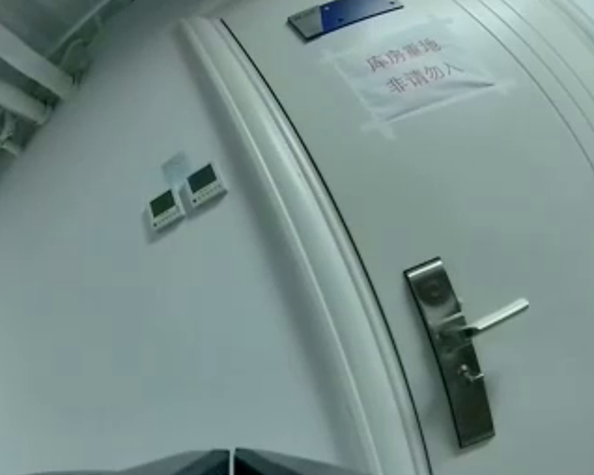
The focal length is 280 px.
Q: depth of the surface at (383, 423)
Round it.
A: 16 inches
Q: depth from camera for the surface at (210, 298)
Round it.
A: 21 inches
Q: Do you think the surface at (210, 73) or the surface at (228, 212) is closer to the camera?
A: the surface at (228, 212)
Q: Could you work out the distance between the surface at (387, 240) and the surface at (210, 298)? Round it.
A: 14 inches
Q: Let me know the depth of the surface at (387, 240). Round it.
A: 20 inches
Q: So which is further, the surface at (415, 410) or the surface at (215, 242)?
A: the surface at (215, 242)
